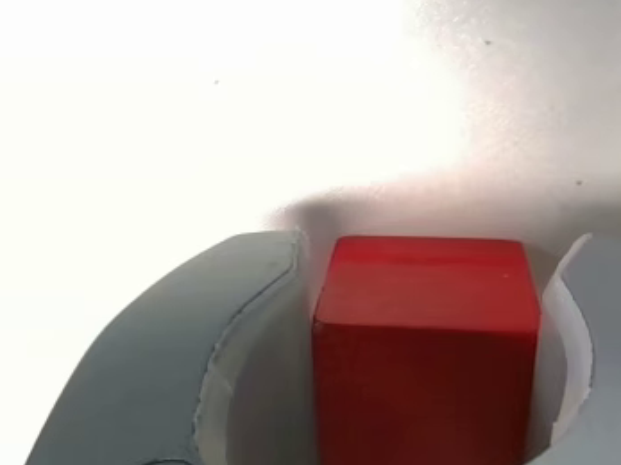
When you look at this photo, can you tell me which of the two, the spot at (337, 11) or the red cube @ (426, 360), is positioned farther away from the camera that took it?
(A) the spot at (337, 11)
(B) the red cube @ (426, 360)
A
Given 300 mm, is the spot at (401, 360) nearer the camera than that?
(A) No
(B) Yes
B
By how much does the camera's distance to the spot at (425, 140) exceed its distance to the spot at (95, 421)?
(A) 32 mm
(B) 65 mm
B
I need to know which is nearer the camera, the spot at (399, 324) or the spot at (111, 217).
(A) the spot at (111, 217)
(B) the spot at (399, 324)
B
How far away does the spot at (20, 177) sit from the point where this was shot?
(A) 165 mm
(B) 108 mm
A
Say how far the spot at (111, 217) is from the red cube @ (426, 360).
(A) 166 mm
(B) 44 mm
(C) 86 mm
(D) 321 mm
C
